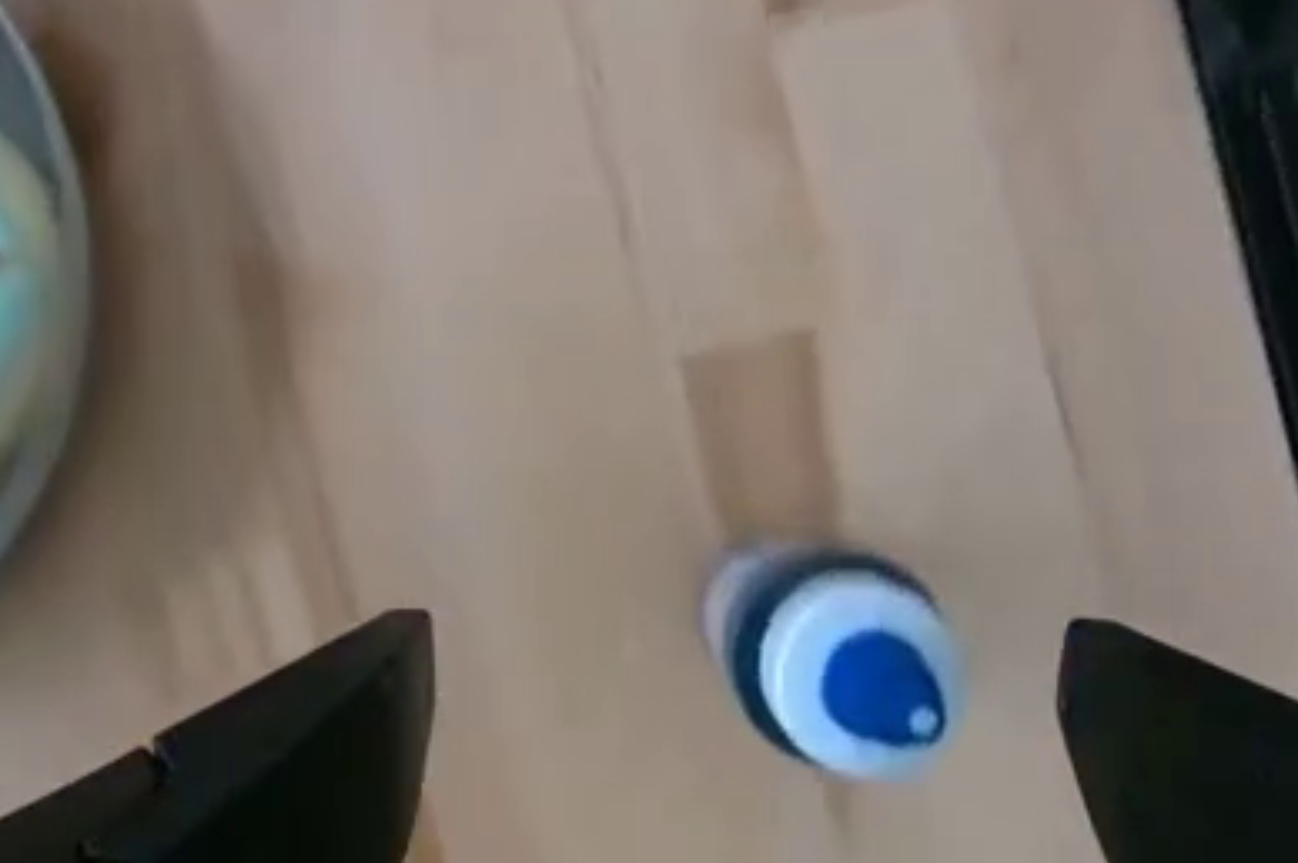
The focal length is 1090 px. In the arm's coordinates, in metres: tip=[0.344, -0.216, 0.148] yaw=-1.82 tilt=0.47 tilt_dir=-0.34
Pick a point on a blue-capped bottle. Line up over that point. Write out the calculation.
Blue-capped bottle: pixel (831, 637)
Where the gripper would land: (693, 640)
Error right in the picture ≈ 0.014 m
Error up in the picture ≈ 0.002 m
Picture right, in the arm's axes = (cos(yaw), sin(yaw)) = (cos(-1.82), sin(-1.82)) = (-0.247, -0.969)
Picture up, in the arm's axes = (-sin(yaw), cos(yaw)) = (0.969, -0.247)
Move = error right · picture right + error up · picture up = 0.014 · (-0.247, -0.969) + 0.002 · (0.969, -0.247) = (-0.002, -0.014) m
Target = tip + move = (0.344, -0.216) + (-0.002, -0.014) = (0.342, -0.230) m
Length of the move = √((-0.002)² + (-0.014)²) = 0.014 m
Lined up to begin with (within 0.02 m)? 0.014 < 0.02, so yes
